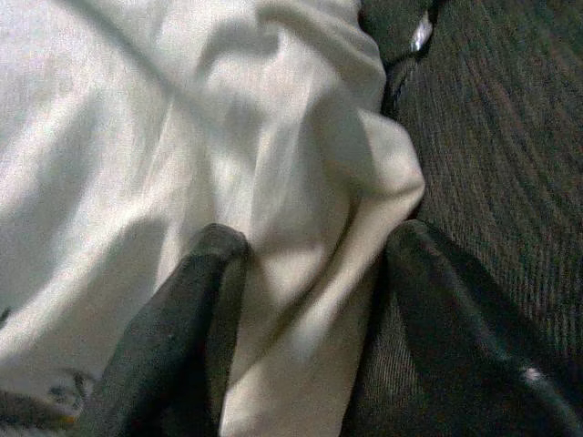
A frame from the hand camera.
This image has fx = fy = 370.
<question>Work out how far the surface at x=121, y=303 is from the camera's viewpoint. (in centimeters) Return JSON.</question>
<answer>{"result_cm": 10}</answer>
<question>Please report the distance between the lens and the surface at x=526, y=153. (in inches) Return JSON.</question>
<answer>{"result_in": 3}</answer>
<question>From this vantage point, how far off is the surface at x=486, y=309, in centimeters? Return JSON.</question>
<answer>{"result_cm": 6}</answer>
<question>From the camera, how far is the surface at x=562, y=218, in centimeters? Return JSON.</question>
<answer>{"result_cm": 7}</answer>
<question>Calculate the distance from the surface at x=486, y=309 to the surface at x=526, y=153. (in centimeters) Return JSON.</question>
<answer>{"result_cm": 4}</answer>
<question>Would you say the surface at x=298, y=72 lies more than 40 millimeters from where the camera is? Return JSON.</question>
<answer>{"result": true}</answer>
